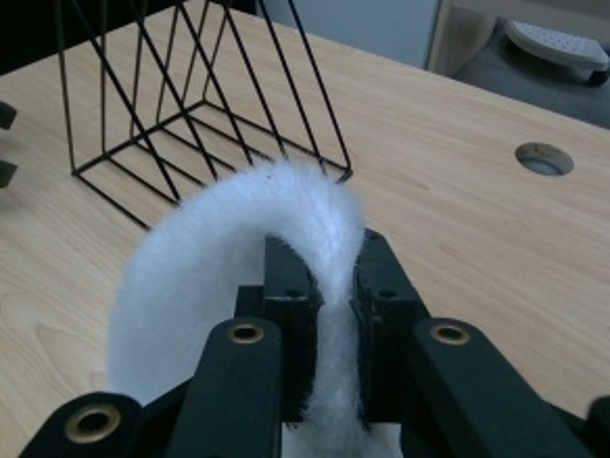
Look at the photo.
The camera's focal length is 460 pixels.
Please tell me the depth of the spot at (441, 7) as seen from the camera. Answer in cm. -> roughly 138.5 centimeters
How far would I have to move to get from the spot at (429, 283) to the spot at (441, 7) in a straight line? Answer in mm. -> roughly 1319 millimeters
